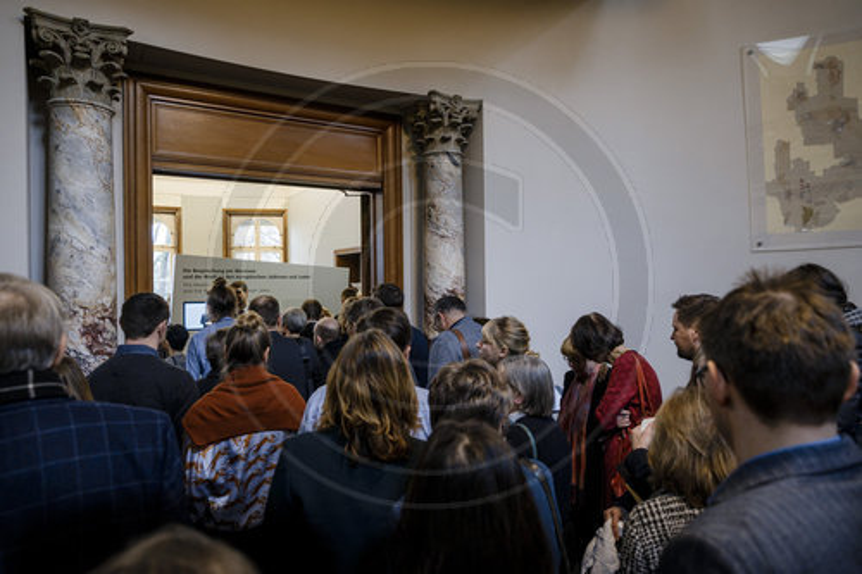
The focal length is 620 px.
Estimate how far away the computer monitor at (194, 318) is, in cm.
656.6
